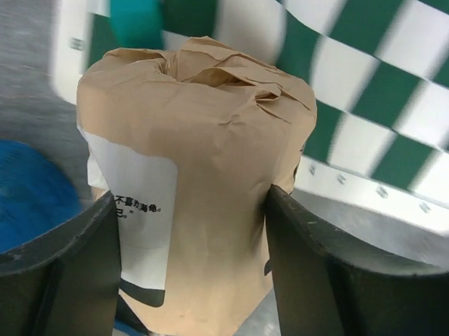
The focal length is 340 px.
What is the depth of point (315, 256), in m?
0.076
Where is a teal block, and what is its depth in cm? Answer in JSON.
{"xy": [136, 22], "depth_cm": 18.7}
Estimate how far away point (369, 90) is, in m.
0.212
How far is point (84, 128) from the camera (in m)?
0.126
